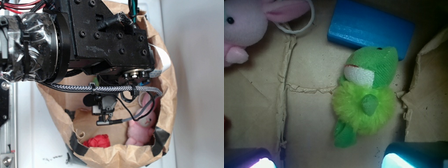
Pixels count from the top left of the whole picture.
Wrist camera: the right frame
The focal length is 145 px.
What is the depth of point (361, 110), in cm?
9.1
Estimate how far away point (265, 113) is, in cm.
12.1
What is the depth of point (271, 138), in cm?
12.3
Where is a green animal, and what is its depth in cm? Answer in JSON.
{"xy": [365, 97], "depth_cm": 8.6}
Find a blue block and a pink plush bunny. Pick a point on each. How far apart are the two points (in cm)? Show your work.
Blue block: pixel (370, 27), depth ≈ 10.6 cm
Pink plush bunny: pixel (230, 27), depth ≈ 8.1 cm
Offset across the image ≈ 9.1 cm
Depth offset = 10.6 - 8.1 = 2.5 cm
Distance = √(offset across the image² + depth offset²) = √(9.1² + 2.5²) = 9.4 cm
